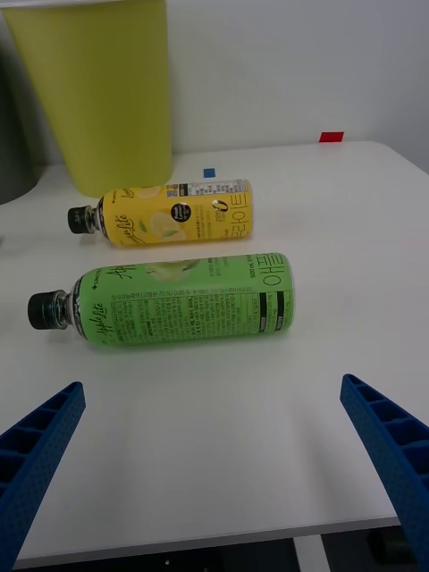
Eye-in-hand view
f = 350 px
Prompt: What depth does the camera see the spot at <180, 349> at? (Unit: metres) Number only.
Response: 0.287

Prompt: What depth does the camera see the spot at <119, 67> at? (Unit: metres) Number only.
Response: 0.405

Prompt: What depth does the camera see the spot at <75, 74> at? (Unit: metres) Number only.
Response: 0.400

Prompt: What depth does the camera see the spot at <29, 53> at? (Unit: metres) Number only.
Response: 0.400

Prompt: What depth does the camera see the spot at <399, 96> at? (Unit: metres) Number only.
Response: 0.614

